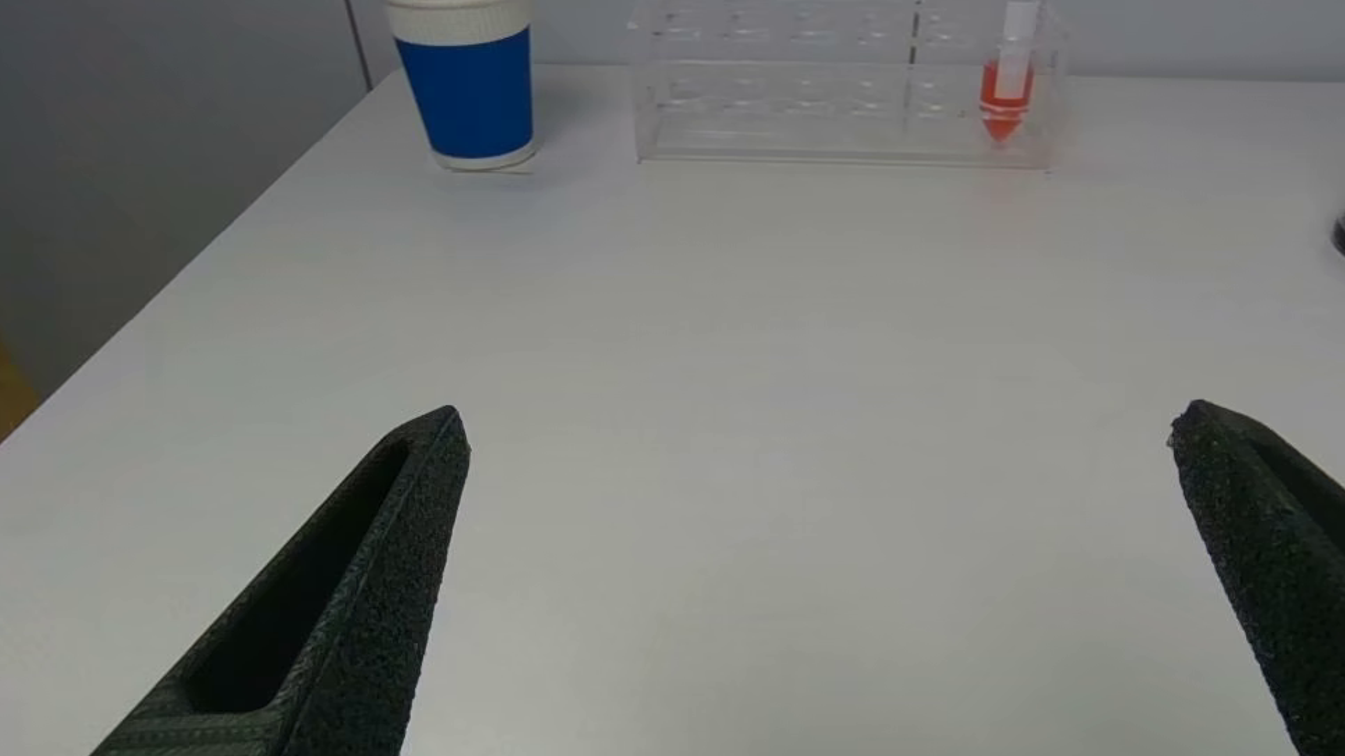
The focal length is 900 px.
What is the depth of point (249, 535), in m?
0.295
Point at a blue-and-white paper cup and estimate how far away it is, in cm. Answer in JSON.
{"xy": [462, 31], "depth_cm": 45.3}
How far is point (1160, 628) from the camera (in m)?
0.269
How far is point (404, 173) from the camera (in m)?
0.507
